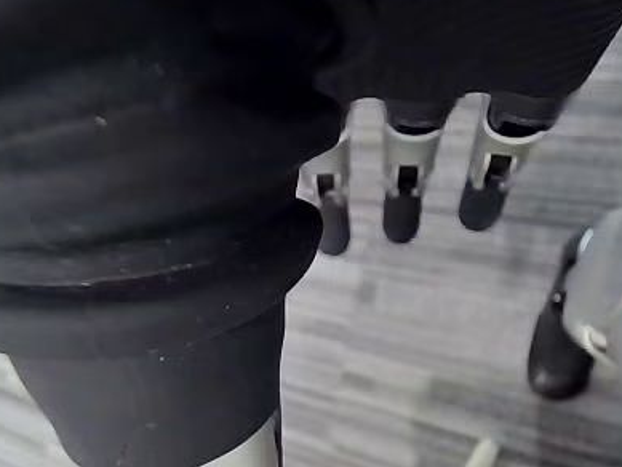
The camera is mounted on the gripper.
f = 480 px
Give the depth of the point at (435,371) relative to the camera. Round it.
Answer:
Around 58 centimetres.
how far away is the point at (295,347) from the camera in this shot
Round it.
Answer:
Around 69 centimetres.
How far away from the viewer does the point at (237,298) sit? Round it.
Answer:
Around 7 centimetres.
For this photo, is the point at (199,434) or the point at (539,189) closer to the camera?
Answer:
The point at (199,434).
